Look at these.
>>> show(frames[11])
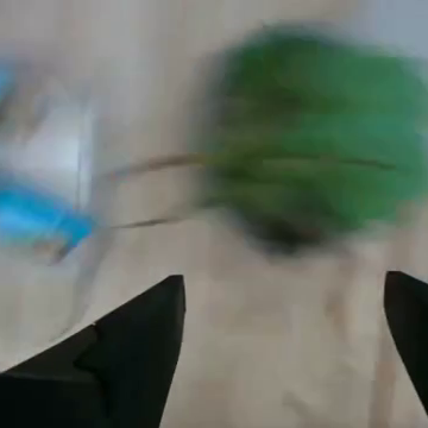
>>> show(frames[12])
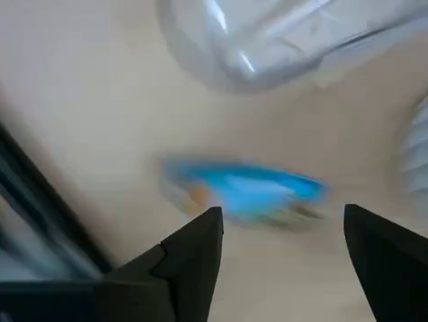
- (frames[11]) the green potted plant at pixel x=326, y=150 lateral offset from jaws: right: 2.3 inches
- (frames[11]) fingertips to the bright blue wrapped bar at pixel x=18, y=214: 11.1 inches
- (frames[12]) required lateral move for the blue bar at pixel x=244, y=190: left
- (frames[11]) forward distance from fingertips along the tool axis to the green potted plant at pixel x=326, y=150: 9.6 inches
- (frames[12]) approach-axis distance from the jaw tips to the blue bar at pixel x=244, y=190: 4.3 inches
